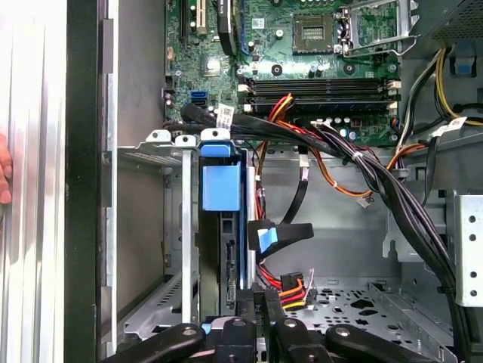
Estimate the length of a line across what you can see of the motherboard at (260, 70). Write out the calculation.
Actual size ~ 24.2 cm
Edge pixels: (166, 68), (397, 74)
Size in pixels = sqrt((397 - 166)**2 + (74 - 68)**2) = 231 px
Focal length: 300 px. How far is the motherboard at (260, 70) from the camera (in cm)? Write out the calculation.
Distance from the camera = focal length * actual size / size in pixels = 300 * 24.2 / 231 = 31.4 cm
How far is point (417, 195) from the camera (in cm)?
26.8
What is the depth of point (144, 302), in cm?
23.1
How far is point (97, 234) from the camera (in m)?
0.164
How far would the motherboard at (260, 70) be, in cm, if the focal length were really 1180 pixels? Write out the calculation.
Distance from the camera = focal length * actual size / size in pixels = 1180 * 24.2 / 231 = 123.6 cm
